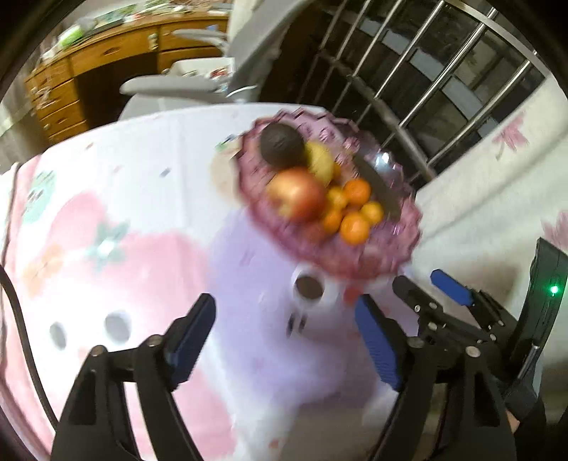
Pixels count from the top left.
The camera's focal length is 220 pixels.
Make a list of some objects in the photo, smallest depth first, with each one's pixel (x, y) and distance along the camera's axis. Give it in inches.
dark avocado: [282, 147], 8.4 in
red apple: [299, 196], 8.8 in
yellow pear: [321, 162], 10.1 in
small orange tangerine: [355, 229], 10.3 in
pink glass fruit bowl: [391, 243], 10.7 in
small orange tangerine: [331, 222], 10.7 in
small orange tangerine: [373, 211], 11.3 in
small orange tangerine: [336, 198], 11.6 in
small orange tangerine: [358, 191], 11.8 in
small orange tangerine: [337, 169], 12.3 in

